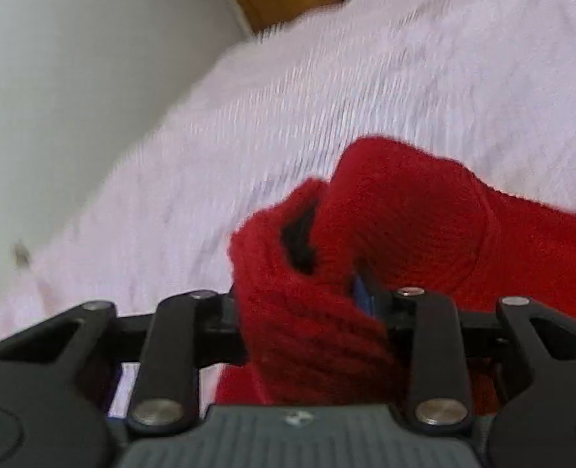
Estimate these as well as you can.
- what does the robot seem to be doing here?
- handling a piece of cloth
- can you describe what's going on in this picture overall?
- a black gripper is at the bottom of the view, right up against a bunched-up piece of red fabric. behind it is a blurry, pale pinkish surface that looks like cloth, with a plain greyish area at the upper left.
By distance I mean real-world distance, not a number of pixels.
- Find the distance between the point at <308, 48> and the point at <403, 73>.
- approximately 0.424 meters
- distance the point at <293, 443> and the red knit garment at pixel <314, 327>
- approximately 0.048 meters
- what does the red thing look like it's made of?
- it looks like soft fabric, maybe a knit or fleece.
- If I'm looking through this camera, how far away is the point at <181, 264>?
- approximately 0.496 meters
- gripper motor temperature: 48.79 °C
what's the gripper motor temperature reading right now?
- the gripper motor temperature reads 48.79 °C.
